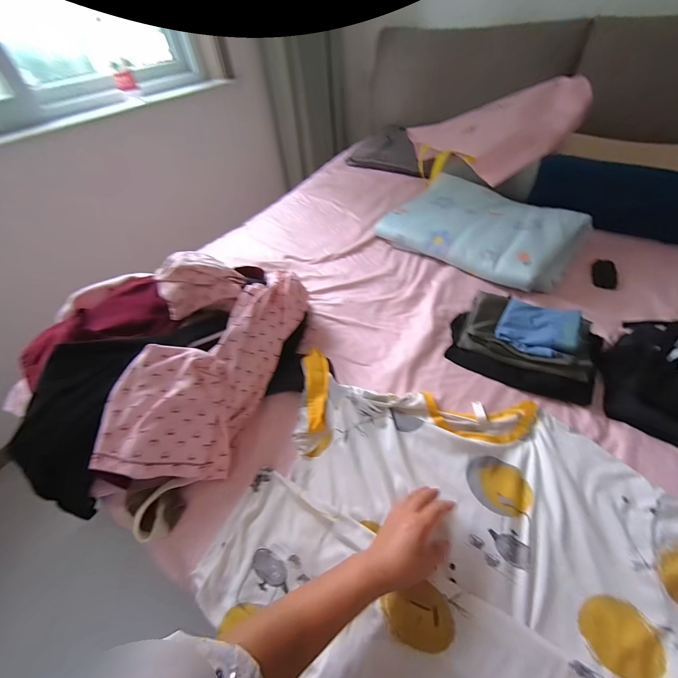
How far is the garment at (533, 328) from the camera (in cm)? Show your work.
Edge pixels: (497, 322), (582, 339)
True span ≈ 17.9 cm
Span in the image = √((582 - 497)² + (339 - 322)²) = 87 px
Focal length ≈ 310 px
Depth = focal length × true span / span in the image = 310 × 17.9 / 87 = 63.8 cm
